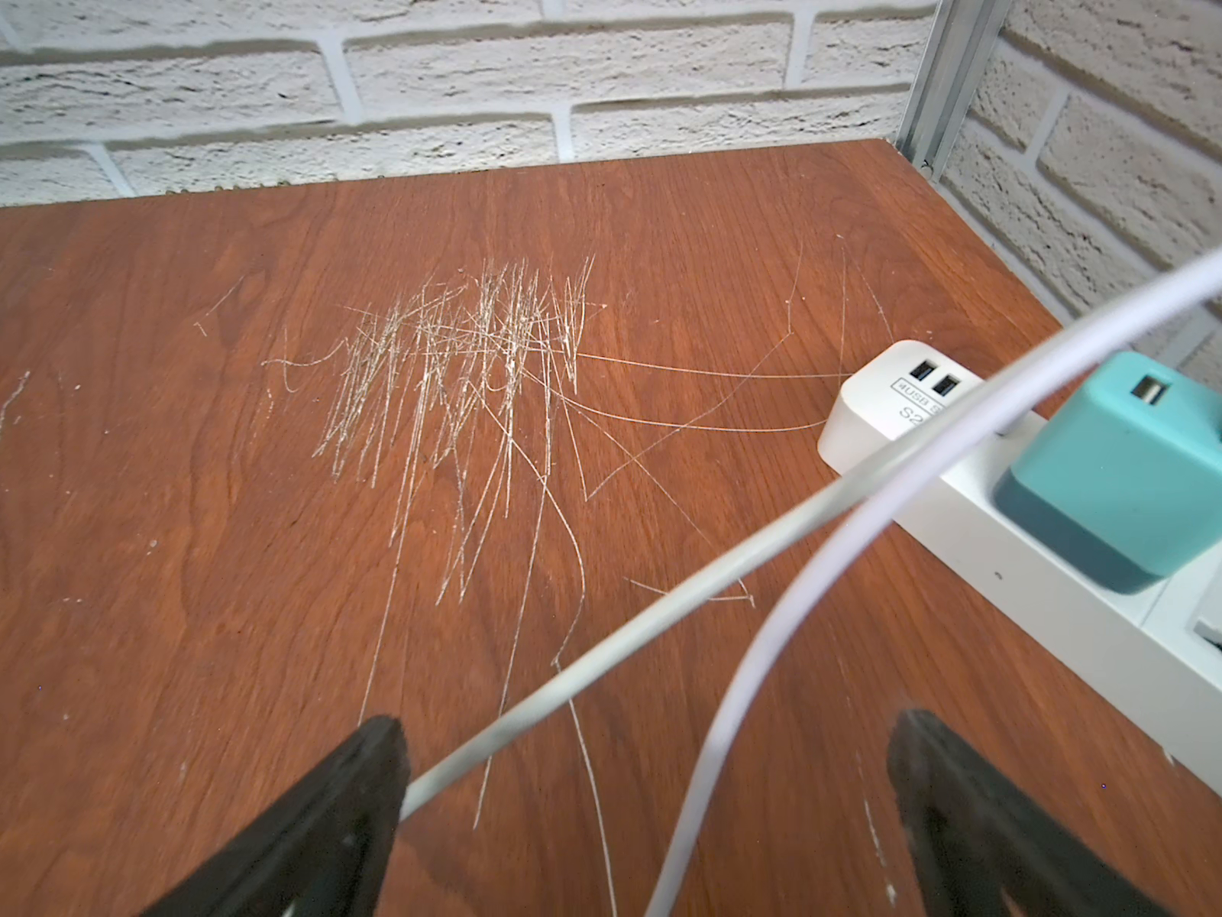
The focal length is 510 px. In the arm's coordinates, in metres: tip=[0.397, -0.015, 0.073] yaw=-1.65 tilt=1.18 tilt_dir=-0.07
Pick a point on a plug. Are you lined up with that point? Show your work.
Plug: at (1129, 485)
Spot straight below the gripper: (660, 805)
Error right in the image ≈ 0.122 m
Error up in the image ≈ 0.058 m
Image right, in the arm's axes = (cos(yaw), sin(yaw)) = (cos(-1.65), sin(-1.65)) = (-0.079, -0.997)
Image up, in the arm's axes = (-sin(yaw), cos(yaw)) = (0.997, -0.079)
Move = error right · image right + error up · image up = 0.122 · (-0.079, -0.997) + 0.058 · (0.997, -0.079) = (0.048, -0.126) m
Goal = tip + move = (0.397, -0.015) + (0.048, -0.126) = (0.445, -0.141) m
Length of the move = √(0.048² + (-0.126)²) = 0.135 m
Lined up (within 0.02 m)? 0.135 ≥ 0.02, so no
